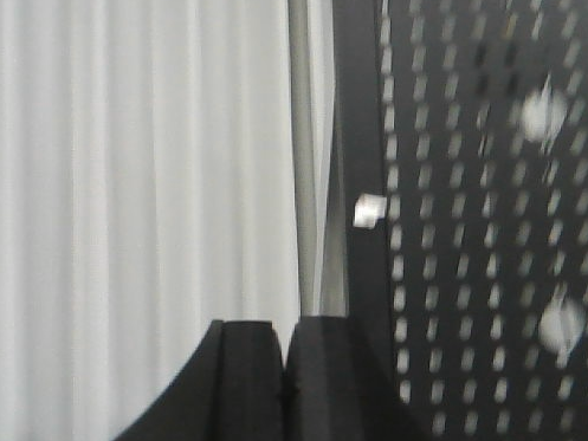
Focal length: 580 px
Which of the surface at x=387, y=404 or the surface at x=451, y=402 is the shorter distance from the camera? the surface at x=387, y=404
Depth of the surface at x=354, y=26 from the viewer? 307 mm
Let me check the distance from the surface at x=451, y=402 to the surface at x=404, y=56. 179 mm
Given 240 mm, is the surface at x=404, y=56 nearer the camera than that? no
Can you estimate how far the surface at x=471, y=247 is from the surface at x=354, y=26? 130 mm
